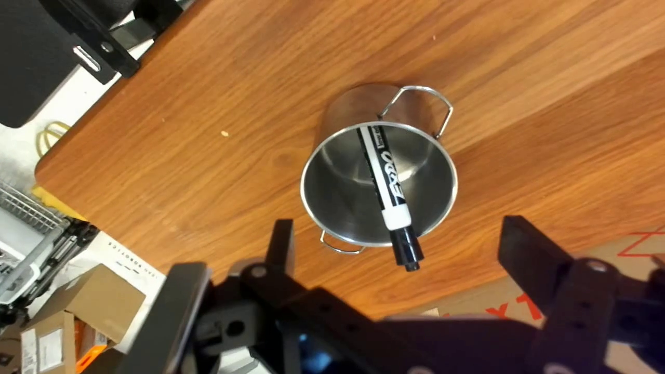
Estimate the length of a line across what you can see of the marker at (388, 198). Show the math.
Real span ≈ 1.6 cm
Opposite edges: (379, 201), (403, 194)
Span in the image = √((403 - 379)² + (201 - 194)²) = 25 px
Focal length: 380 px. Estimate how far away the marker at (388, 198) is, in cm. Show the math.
Distance = focal length × real span / span in the image = 380 × 1.6 / 25 = 24.3 cm
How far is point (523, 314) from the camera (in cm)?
33.6
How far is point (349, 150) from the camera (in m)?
0.293
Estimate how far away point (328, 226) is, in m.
0.264
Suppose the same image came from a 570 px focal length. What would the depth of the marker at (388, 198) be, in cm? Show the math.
Distance = focal length × real span / span in the image = 570 × 1.6 / 25 = 36.5 cm
